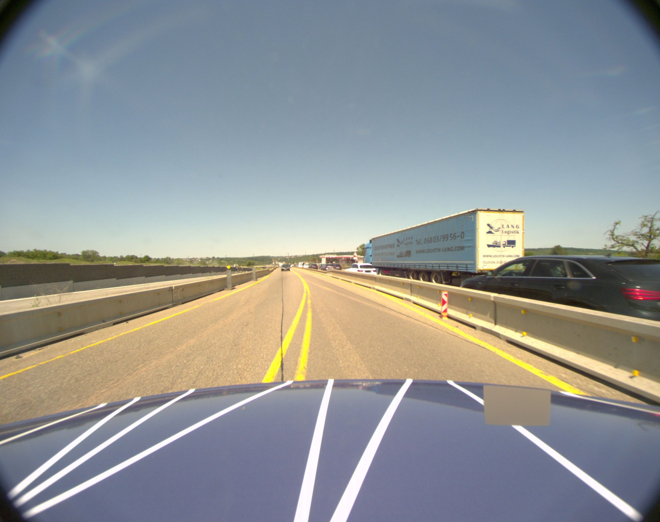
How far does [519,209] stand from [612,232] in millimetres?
42879

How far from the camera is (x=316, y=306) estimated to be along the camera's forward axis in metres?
8.46

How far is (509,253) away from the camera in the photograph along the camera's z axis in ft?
34.0

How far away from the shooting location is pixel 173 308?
880 centimetres

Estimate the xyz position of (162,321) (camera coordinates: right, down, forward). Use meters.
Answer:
(-5.25, 1.78, 7.22)

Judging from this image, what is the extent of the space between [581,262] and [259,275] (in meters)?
24.5

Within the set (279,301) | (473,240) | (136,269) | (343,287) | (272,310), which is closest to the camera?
(272,310)

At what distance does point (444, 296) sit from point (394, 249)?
13.0 m

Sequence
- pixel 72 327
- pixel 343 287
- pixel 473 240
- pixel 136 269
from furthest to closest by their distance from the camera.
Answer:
pixel 136 269
pixel 343 287
pixel 473 240
pixel 72 327

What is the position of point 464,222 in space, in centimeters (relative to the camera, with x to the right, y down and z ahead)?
(651, -201, 1134)

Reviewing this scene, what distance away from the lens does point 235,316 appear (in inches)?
290

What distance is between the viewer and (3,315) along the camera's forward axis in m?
15.9

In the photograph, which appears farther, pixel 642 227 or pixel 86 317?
pixel 642 227

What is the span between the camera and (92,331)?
5.76 m

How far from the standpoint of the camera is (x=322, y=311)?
779 centimetres

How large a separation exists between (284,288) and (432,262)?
918 centimetres

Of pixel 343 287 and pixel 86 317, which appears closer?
pixel 86 317

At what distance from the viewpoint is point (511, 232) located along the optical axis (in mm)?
10395

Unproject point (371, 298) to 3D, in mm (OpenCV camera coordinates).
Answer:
(1763, 1497, 10092)

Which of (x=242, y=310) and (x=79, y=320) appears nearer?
(x=79, y=320)

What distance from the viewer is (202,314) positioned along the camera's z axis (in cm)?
790

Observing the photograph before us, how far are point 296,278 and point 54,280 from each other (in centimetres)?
4156

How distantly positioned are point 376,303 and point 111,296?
31.9 meters
